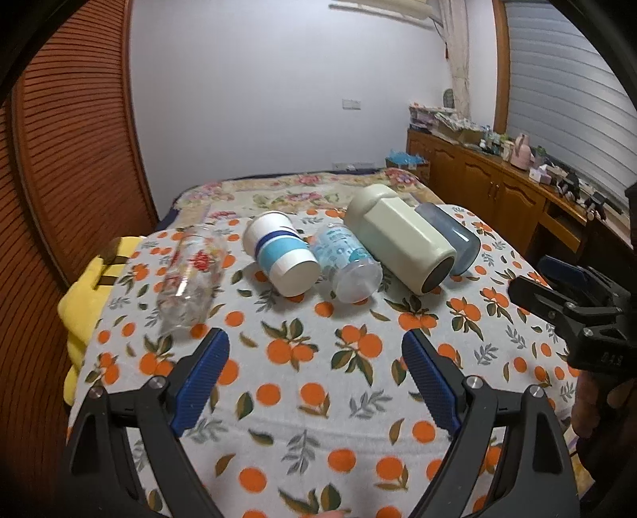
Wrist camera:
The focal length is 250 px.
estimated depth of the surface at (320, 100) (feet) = 5.8
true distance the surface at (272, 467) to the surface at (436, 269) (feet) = 0.8
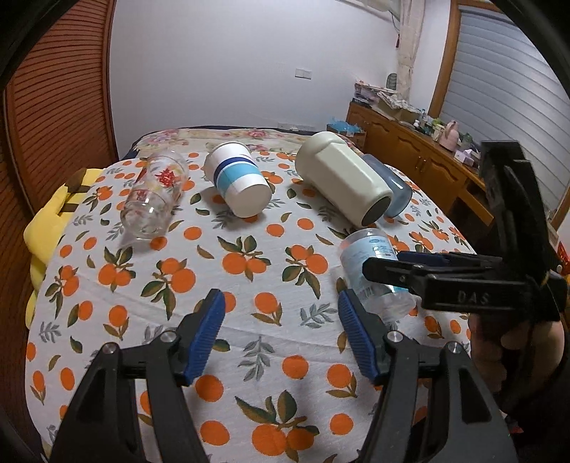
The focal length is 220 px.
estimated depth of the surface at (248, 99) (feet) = 5.9
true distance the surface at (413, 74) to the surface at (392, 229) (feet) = 7.7
